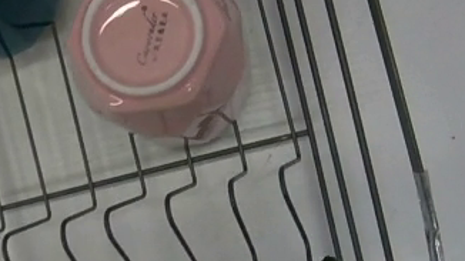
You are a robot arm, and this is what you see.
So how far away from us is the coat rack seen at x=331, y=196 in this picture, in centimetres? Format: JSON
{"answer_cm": null}
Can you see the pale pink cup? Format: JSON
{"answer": true}
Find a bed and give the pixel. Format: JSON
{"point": null}
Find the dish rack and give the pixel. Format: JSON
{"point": [355, 20]}
